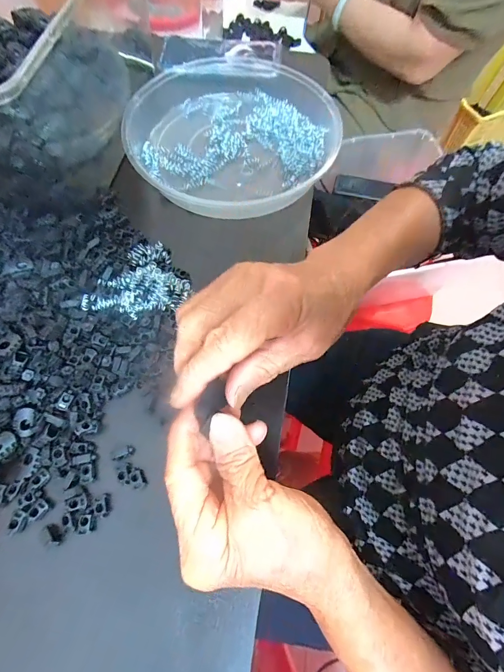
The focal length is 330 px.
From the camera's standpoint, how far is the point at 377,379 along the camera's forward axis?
1.162 feet

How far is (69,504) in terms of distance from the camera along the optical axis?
0.776 ft

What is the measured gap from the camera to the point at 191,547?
15.3 cm

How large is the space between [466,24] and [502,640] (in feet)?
2.58

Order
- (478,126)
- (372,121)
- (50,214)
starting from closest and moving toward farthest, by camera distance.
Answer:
(50,214) < (372,121) < (478,126)

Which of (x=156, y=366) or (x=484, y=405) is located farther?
(x=156, y=366)

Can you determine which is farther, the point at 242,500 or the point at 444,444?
the point at 444,444

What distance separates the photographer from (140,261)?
1.030ft

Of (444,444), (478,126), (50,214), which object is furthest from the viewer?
(478,126)

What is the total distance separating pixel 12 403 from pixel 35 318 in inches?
2.71

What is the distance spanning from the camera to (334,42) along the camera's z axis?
0.76m

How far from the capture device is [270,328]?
0.555ft

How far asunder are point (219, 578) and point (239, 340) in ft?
0.37

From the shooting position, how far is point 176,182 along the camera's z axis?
36.2 cm

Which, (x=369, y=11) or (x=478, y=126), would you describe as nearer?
(x=369, y=11)

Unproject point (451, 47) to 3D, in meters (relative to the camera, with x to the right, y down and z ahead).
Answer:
(0.341, -0.494, 0.557)

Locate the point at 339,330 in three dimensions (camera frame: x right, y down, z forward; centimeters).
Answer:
(5.2, -0.3, 19.6)

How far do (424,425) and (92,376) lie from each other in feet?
0.90

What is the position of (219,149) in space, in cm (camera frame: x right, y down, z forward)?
(-3.8, -21.7, 37.9)

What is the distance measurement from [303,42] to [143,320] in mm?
717

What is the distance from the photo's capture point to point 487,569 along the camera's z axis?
182mm

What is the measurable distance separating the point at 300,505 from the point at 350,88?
33.69 inches

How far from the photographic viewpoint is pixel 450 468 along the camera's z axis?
0.22m
